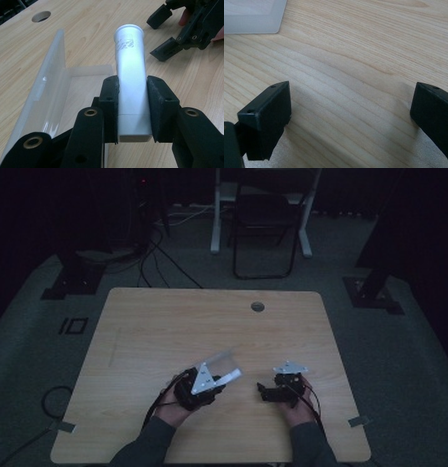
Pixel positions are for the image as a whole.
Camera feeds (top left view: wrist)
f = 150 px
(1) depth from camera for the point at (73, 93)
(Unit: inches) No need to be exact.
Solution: 9 inches
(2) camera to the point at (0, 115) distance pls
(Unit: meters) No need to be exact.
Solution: 0.23 meters
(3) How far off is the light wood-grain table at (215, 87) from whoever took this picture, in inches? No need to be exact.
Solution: 7 inches
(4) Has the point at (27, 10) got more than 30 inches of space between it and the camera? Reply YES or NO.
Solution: NO
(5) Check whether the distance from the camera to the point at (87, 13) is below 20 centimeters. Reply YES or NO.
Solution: NO
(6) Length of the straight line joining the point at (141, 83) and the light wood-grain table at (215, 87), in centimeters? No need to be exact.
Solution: 14 centimeters
